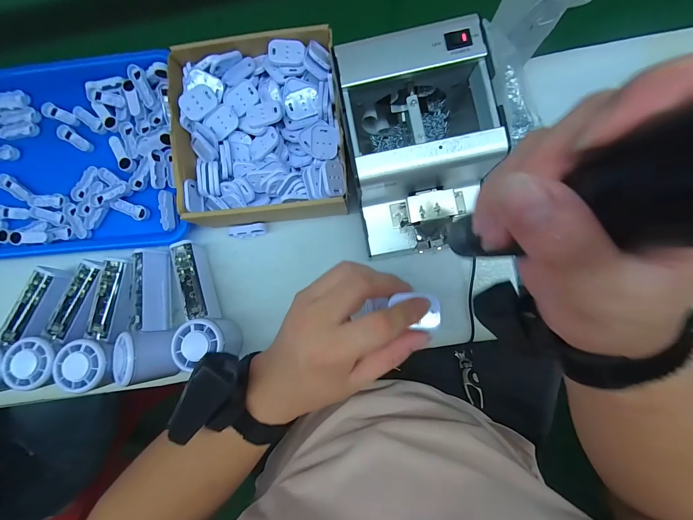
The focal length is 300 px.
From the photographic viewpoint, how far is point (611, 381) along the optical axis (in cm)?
16.5

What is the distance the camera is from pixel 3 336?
348mm

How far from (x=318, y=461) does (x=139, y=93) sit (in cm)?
49.0

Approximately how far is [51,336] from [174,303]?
0.430ft

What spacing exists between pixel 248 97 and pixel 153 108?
15.5 centimetres

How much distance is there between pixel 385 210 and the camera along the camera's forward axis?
0.303 meters

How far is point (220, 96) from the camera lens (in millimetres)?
339

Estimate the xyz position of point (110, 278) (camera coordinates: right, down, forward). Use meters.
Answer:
(-0.286, 0.022, 0.360)

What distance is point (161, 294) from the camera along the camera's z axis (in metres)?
0.364

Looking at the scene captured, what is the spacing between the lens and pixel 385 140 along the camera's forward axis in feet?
1.127

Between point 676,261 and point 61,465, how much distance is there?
0.938 metres

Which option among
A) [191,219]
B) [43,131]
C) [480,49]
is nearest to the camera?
[480,49]

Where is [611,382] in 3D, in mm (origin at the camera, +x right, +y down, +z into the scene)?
(147, 68, 165)

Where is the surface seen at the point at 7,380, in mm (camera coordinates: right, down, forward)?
(-375, 134, 328)

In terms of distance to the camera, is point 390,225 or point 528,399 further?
point 528,399

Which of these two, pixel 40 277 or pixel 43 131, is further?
pixel 43 131

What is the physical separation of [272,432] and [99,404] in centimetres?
60.9

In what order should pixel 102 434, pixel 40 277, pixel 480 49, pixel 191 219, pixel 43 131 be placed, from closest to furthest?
pixel 480 49 < pixel 191 219 < pixel 40 277 < pixel 43 131 < pixel 102 434

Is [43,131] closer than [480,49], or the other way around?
[480,49]

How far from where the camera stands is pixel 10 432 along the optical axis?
53.2 centimetres

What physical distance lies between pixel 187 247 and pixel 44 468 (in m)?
0.613

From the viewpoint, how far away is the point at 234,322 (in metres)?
0.378

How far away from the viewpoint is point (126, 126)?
1.303ft
